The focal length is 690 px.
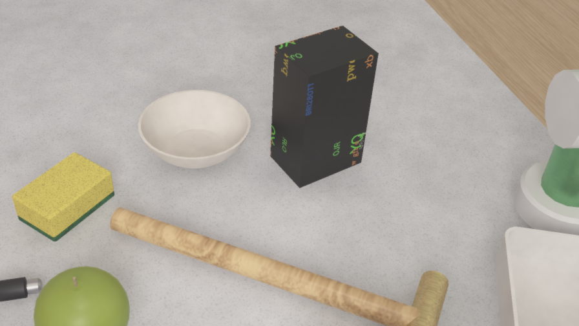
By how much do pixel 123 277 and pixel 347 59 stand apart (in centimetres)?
31.0

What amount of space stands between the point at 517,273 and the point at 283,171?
277 millimetres

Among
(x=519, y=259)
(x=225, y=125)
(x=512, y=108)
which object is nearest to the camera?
(x=519, y=259)

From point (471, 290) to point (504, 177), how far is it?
0.182m

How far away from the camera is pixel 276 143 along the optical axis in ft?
2.590

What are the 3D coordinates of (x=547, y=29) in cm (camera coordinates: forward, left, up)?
(250.1, -93.3, 48.3)

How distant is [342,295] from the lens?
64.0cm

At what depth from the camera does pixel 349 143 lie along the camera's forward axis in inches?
30.72

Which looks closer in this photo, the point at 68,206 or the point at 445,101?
the point at 68,206

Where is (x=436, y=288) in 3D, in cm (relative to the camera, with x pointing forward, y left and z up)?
(64.8, -13.8, -11.8)

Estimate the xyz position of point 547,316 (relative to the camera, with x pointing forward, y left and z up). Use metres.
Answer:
(0.659, -0.246, -0.146)

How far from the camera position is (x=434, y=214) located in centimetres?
75.9

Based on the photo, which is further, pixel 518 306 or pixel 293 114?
pixel 293 114

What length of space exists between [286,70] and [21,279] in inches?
12.86

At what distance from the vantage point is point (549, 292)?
2.234ft

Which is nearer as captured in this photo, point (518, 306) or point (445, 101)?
point (518, 306)

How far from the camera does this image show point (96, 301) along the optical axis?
56.7 cm

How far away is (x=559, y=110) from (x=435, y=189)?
16.8cm

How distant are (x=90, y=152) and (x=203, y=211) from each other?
0.544 ft

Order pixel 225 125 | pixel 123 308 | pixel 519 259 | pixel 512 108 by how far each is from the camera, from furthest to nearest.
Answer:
pixel 512 108, pixel 225 125, pixel 519 259, pixel 123 308

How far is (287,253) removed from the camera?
70.6cm

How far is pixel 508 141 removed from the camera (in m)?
0.861

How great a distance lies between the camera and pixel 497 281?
2.259 ft
